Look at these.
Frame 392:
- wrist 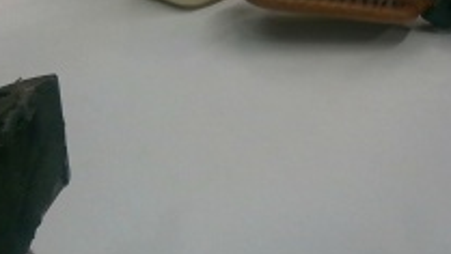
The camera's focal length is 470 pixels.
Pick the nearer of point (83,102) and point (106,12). point (83,102)
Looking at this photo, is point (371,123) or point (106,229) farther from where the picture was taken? point (371,123)
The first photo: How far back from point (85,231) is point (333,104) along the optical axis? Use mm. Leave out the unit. 69
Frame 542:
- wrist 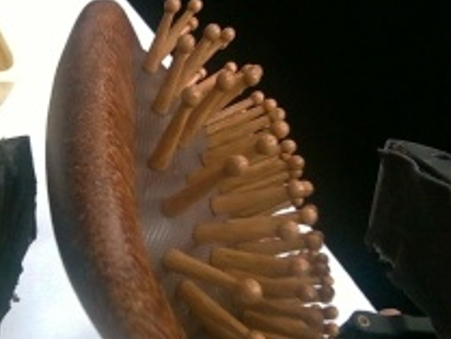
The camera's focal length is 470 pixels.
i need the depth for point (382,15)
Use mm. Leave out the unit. 1047
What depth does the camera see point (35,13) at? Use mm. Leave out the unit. 394
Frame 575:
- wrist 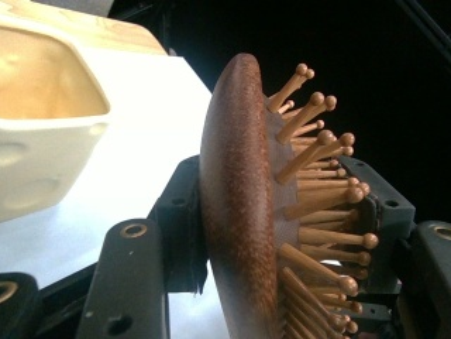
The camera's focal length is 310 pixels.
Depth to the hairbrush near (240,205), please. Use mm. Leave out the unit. 70
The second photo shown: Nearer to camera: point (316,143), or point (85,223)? point (85,223)
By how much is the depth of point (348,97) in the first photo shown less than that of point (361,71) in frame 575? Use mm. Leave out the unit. 716
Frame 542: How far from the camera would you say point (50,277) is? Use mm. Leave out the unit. 267
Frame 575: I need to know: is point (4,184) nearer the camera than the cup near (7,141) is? No.
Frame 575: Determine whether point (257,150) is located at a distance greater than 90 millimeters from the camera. No.
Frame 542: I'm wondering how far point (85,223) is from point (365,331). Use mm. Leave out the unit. 166
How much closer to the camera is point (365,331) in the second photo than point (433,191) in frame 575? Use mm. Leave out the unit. 745
